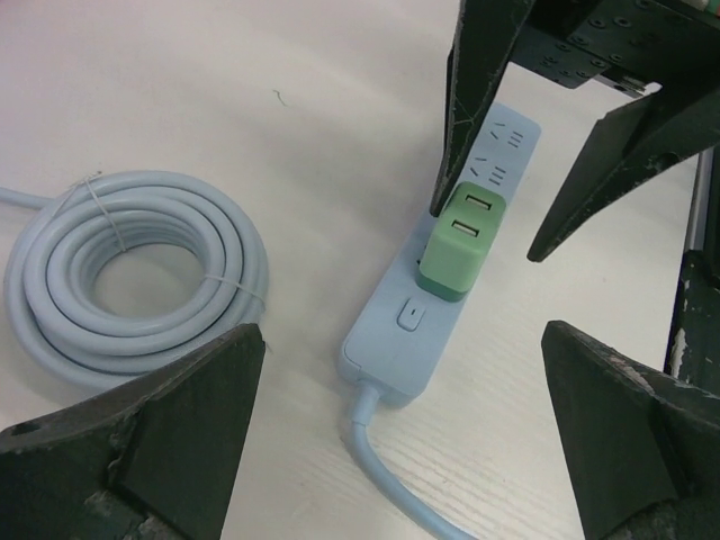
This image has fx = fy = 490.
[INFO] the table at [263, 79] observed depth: 35.1 cm.
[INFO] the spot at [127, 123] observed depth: 30.9 cm.
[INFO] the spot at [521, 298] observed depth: 29.1 cm.
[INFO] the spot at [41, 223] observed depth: 22.2 cm.
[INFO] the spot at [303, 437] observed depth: 23.0 cm.
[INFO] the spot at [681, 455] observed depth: 7.0 cm.
